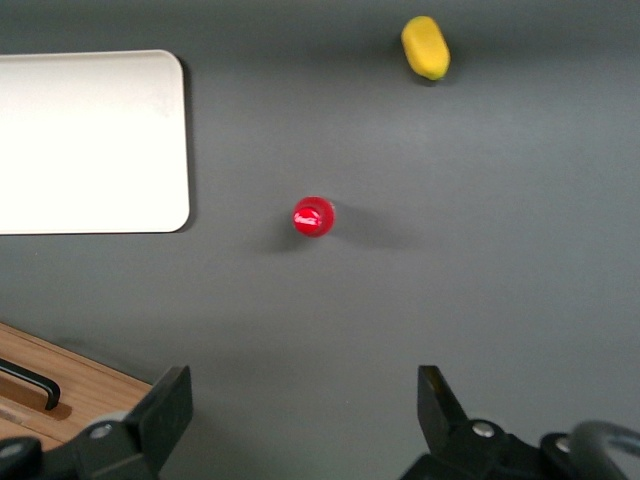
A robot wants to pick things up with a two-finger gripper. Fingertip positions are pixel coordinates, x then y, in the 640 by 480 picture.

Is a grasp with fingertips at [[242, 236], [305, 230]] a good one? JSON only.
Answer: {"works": false, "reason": "finger_hits_object"}

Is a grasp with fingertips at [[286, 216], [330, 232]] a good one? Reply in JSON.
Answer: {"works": true}

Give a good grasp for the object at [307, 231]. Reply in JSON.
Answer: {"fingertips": [[287, 217], [334, 216]]}

